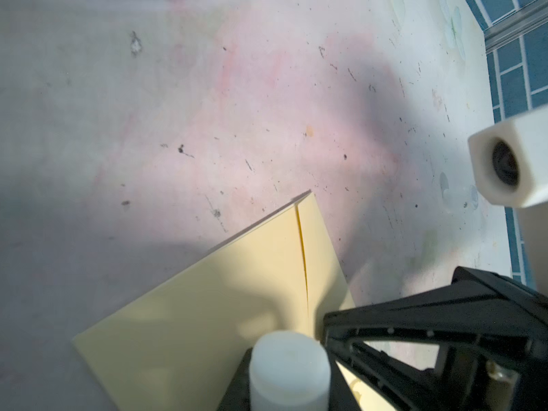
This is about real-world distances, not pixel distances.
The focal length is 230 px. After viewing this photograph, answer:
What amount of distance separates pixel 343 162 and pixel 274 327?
0.101 meters

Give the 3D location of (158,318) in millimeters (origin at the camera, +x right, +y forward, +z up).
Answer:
(-40, 79, -37)

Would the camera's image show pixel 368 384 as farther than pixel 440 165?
No

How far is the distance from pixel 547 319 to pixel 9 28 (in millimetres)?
194

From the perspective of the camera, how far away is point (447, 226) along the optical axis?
24.0 centimetres

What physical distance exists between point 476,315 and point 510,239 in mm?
567

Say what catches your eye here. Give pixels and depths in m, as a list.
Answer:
- envelope [215,312]: 0.089 m
- short white tube [288,366]: 0.058 m

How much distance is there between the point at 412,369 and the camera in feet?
0.368

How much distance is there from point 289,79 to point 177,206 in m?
0.090

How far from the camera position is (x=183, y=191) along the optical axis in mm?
91

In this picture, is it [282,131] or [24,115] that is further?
[282,131]

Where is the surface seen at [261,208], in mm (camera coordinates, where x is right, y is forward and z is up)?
(-6, 109, -2)

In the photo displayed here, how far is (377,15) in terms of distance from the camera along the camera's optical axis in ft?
0.673

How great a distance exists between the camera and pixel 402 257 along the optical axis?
0.584 ft

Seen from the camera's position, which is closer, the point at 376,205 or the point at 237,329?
the point at 237,329

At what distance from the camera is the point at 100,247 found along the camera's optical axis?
0.074 meters

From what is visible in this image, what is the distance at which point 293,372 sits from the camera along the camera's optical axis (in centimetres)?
5.7

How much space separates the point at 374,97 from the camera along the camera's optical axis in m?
0.184
